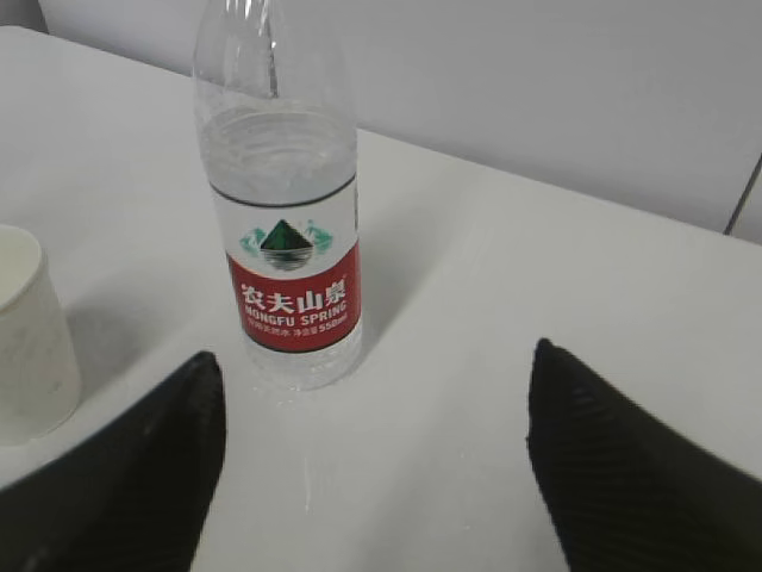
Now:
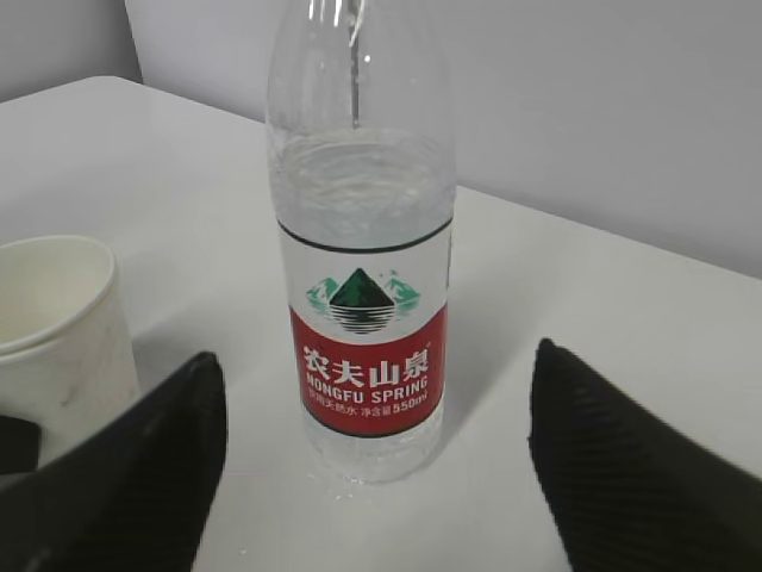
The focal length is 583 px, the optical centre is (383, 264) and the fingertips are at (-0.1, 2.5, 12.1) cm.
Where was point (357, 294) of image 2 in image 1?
[282, 240]
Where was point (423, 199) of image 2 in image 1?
[331, 161]
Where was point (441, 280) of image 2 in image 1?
[350, 224]
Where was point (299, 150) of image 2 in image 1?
[226, 125]
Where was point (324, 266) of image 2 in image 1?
[253, 219]
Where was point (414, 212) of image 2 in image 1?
[325, 172]
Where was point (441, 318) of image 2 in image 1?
[353, 254]
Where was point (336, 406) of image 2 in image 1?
[272, 330]
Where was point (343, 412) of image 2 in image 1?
[278, 334]
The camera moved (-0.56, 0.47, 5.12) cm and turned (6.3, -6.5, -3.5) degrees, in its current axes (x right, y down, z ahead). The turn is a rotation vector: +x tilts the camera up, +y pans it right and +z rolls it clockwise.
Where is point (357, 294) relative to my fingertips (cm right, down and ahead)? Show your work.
In image 1: (282, 240)
Lens distortion: small
Corrected for the turn = (282, 240) rotated by (-6.3, 6.5, 3.5) degrees = (349, 300)
Disparity in x = 349 - 357 = -8 px, too small to triangulate
Estimated depth ≈ 19.3 cm
Right of the camera = (x - centre x) * depth / focal length = (357 - 383) * 19.3 / 583 = -0.9 cm
Down from the camera = (y - centre y) * depth / focal length = (294 - 264) * 19.3 / 583 = 1.0 cm
From the fingertips = (right, down, depth) - fingertips = (-0.9, 1.0, 19.3) - (-0.1, 2.5, 12.1) = (-0.8, -1.5, 7.2) cm
Between the fingers? no
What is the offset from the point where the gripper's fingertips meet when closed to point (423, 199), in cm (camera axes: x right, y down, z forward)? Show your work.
In image 1: (331, 161)
Lens distortion: small
Corrected for the turn = (331, 161) rotated by (-6.3, 6.5, 3.5) degrees = (402, 225)
Disparity in y = 225 - 199 = 26 px
Pixels from centre = 225 - 264 = -39 px
Depth = (focal length * move down - pixels from centre * move ahead) / disparity = (583 * 0.47 - (-39) * 5.12) / 26 = (274.01 - (-199.68)) / 26 = 473.69 / 26 = 18.2 cm
Right of the camera = (x - centre x) * depth / focal length = (423 - 383) * 18.2 / 583 = 1.2 cm
Down from the camera = (y - centre y) * depth / focal length = (199 - 264) * 18.2 / 583 = -2.0 cm
From the fingertips = (right, down, depth) - fingertips = (1.2, -2.0, 18.2) - (-0.1, 2.5, 12.1) = (1.3, -4.5, 6.1) cm
Between the fingers? no
